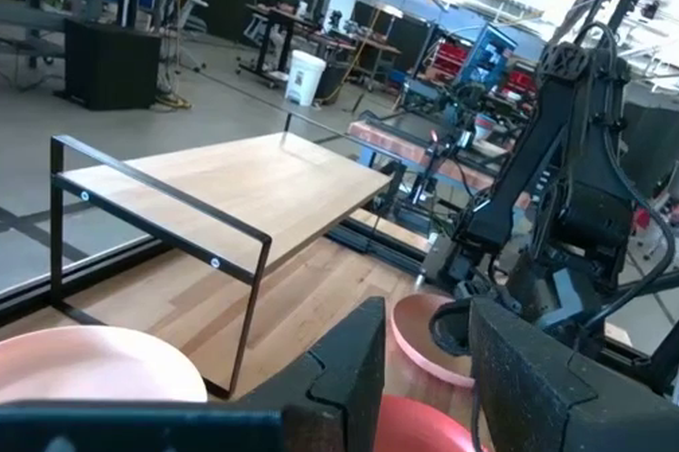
Project the fingertip-to-orange plate at (x=422, y=444) vector onto the approach axis: how long is it?
23.9 cm.
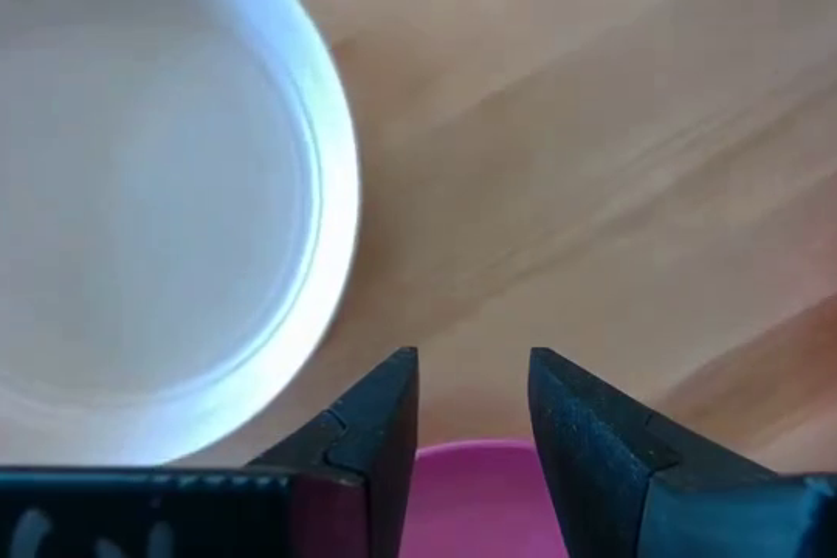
Project the fingertip-to-round white plate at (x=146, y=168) vector onto the approach axis: how long is it?
9.9 cm.
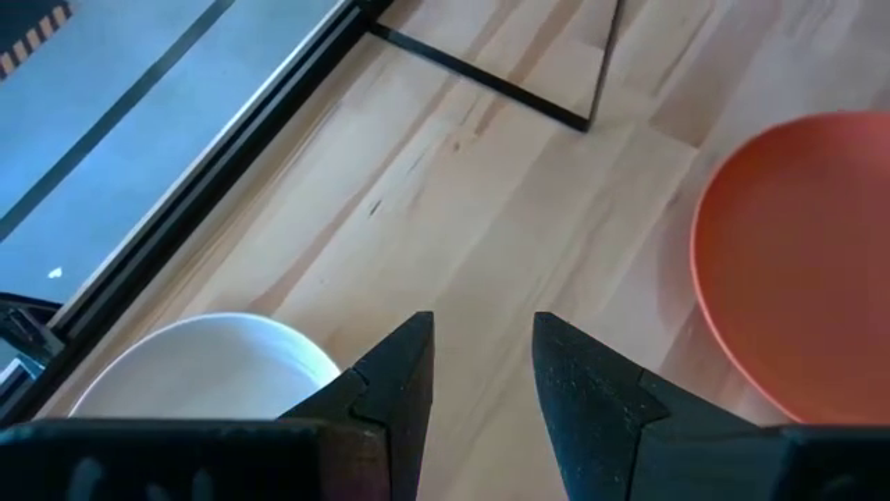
Project the fingertip-to-orange plate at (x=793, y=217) vector onto the approach axis: how long is it?
17.2 cm.
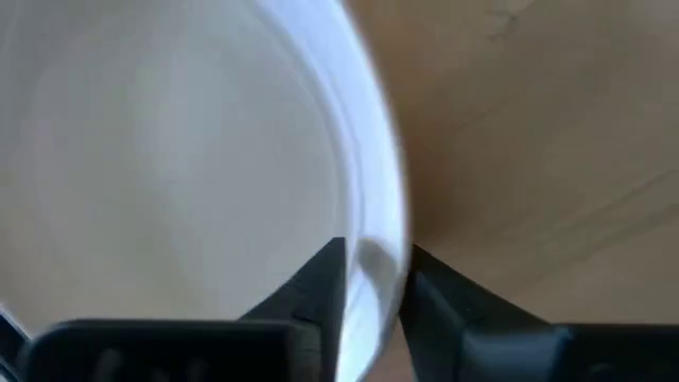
Project the fingertip-to-round white plate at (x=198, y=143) vector onto the approach axis: how long is it?
3.0 cm.
